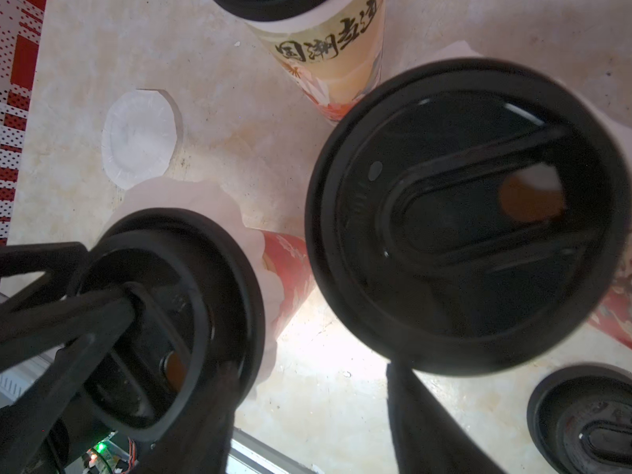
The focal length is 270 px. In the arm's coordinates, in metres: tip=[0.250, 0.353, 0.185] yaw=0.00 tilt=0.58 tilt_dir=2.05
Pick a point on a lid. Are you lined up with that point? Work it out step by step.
Lid: at (600, 427)
Spot straight below the gripper: (362, 297)
Gap right in the image ~ 0.179 m
Gap up in the image ~ -0.079 m
Image right, in the arm's axes = (cos(yaw), sin(yaw)) = (cos(0.00), sin(0.00)) = (1.000, 0.000)
Image up, in the arm's axes = (-sin(yaw), cos(yaw)) = (0.000, 1.000)
Move = gap right * image right + gap up * image up = 0.179 * (1.000, 0.000) + (-0.079) * (0.000, 1.000) = (0.179, -0.079) m
New position = tip + move = (0.250, 0.353) + (0.179, -0.079) = (0.429, 0.274) m
Distance to move = sqrt(0.179**2 + (-0.079)**2) = 0.196 m
Lined up (within 0.02 m)? 0.196 >= 0.02, so no
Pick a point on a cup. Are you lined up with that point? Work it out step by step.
Cup: at (321, 36)
Spot straight below the gripper: (362, 297)
Gap right in the image ~ -0.004 m
Gap up in the image ~ 0.139 m
Image right, in the arm's axes = (cos(yaw), sin(yaw)) = (cos(0.00), sin(0.00)) = (1.000, 0.000)
Image up, in the arm's axes = (-sin(yaw), cos(yaw)) = (0.000, 1.000)
Move = gap right * image right + gap up * image up = -0.004 * (1.000, 0.000) + 0.139 * (0.000, 1.000) = (-0.004, 0.139) m
New position = tip + move = (0.250, 0.353) + (-0.004, 0.139) = (0.246, 0.492) m
Distance to move = sqrt((-0.004)**2 + 0.139**2) = 0.139 m
Lined up (within 0.02 m)? 0.139 >= 0.02, so no
